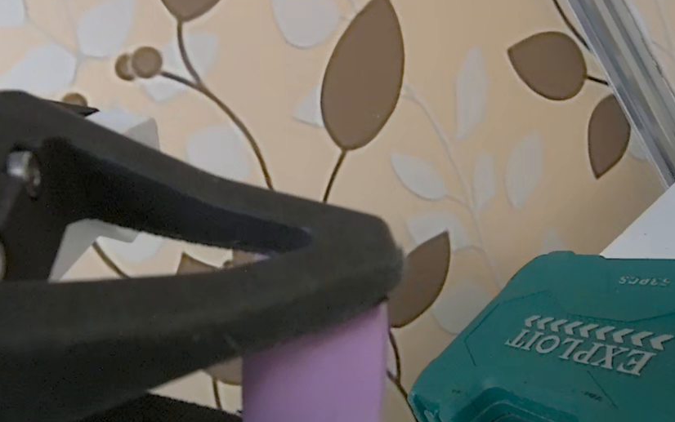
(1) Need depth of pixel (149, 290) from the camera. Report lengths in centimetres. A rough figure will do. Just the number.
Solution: 8
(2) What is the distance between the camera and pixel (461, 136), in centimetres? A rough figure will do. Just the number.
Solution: 61
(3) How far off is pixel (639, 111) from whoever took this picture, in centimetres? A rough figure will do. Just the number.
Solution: 67
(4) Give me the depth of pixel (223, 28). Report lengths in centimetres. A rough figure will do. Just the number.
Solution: 52
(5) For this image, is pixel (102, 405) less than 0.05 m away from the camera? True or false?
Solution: false
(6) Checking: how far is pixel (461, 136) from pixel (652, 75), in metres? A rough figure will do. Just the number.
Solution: 0.22
